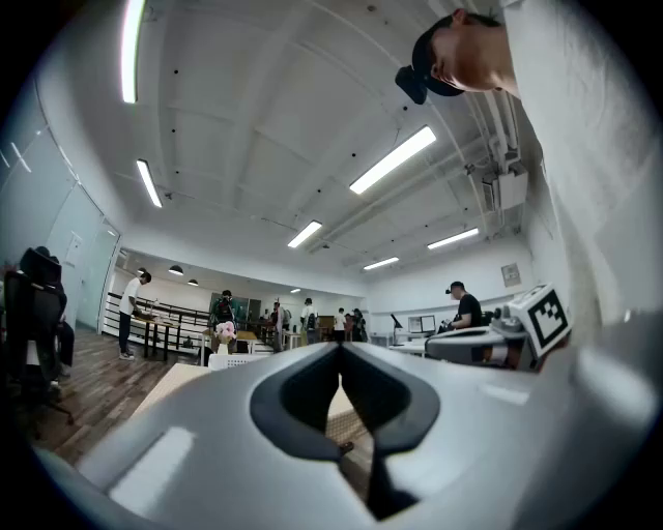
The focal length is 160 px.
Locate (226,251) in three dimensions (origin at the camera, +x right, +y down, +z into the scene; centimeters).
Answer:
(-276.4, -35.8, 357.5)

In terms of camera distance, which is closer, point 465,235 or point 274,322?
point 465,235

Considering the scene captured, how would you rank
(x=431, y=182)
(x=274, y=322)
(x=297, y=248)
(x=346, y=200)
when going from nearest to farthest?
(x=431, y=182) → (x=346, y=200) → (x=274, y=322) → (x=297, y=248)

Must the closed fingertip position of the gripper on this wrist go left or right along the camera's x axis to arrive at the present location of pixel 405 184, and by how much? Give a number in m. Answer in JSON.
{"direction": "right", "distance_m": 1.290}

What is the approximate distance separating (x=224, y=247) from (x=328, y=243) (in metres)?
2.715

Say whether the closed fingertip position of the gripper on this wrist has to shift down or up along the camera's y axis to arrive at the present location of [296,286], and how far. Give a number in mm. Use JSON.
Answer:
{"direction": "down", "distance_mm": 573}

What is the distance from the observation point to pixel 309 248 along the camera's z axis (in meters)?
4.743

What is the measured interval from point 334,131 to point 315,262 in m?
3.682

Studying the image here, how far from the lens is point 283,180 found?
109.31 inches

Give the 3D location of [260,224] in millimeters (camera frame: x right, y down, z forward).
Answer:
(-2023, -1135, 4040)

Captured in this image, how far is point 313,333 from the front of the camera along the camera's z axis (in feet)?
11.748

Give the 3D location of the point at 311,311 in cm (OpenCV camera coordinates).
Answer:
(-55.7, 116.6, 381.8)

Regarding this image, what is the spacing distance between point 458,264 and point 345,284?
3.598 m

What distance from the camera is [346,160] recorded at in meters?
2.329

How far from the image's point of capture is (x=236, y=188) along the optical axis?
288.2 cm

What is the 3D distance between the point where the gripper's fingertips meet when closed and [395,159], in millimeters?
1945

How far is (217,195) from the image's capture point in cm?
295.9

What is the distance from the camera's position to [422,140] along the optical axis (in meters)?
1.203

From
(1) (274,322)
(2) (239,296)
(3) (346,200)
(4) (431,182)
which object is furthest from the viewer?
(2) (239,296)

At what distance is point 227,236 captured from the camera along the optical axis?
12.005 feet

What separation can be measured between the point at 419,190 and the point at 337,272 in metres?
3.597

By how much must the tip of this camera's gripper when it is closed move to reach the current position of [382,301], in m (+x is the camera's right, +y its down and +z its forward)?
(1.698, 1.228, 5.090)

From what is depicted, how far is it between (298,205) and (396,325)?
3112 mm

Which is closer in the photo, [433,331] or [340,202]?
[340,202]

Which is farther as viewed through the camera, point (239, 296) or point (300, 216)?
point (239, 296)

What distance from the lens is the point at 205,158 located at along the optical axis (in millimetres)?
2067

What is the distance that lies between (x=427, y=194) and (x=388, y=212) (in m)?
0.896
